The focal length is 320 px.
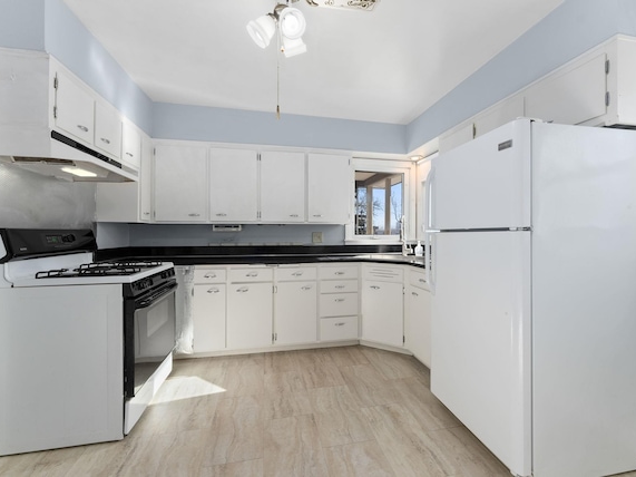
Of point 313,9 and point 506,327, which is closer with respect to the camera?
point 506,327

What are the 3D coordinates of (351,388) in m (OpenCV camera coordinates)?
(0.26, 1.15, 2.43)

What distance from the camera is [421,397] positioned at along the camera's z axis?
227 centimetres

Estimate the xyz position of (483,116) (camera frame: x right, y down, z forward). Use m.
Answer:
(1.30, -0.95, 2.43)

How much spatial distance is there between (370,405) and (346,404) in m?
0.16

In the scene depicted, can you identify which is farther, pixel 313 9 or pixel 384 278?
pixel 384 278

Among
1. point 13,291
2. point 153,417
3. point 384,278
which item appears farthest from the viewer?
point 384,278

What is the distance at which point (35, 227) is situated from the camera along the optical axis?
83.8 inches

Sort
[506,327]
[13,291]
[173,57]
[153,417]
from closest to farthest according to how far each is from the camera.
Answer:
[506,327]
[13,291]
[153,417]
[173,57]

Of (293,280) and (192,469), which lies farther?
(293,280)

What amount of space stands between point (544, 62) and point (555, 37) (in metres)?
0.14

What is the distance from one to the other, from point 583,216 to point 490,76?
150 cm

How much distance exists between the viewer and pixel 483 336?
1610 mm

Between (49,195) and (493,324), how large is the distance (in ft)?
9.55

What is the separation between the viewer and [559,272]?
1415 mm

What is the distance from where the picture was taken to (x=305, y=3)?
6.15ft

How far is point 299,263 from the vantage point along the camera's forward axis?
10.6 feet

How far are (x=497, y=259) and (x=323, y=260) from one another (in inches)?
78.3

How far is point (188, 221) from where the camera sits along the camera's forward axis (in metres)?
3.35

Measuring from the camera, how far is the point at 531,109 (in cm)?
200

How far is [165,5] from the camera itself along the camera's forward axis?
1942mm

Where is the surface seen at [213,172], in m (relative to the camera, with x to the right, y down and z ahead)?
(-1.09, -0.69, 3.38)

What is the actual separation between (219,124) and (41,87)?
1812mm
